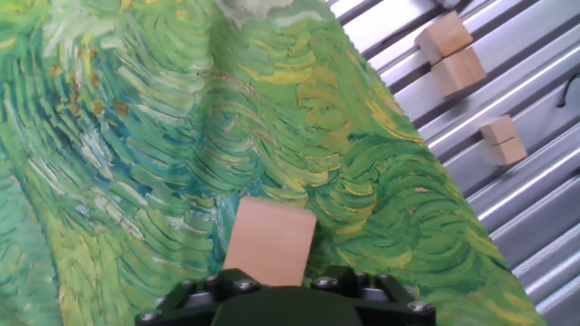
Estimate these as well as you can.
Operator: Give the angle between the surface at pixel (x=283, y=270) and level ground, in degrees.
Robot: about 1°
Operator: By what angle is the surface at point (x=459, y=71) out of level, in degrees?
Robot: about 1°
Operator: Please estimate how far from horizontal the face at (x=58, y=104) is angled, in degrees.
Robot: about 1°
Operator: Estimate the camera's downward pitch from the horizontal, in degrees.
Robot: about 87°
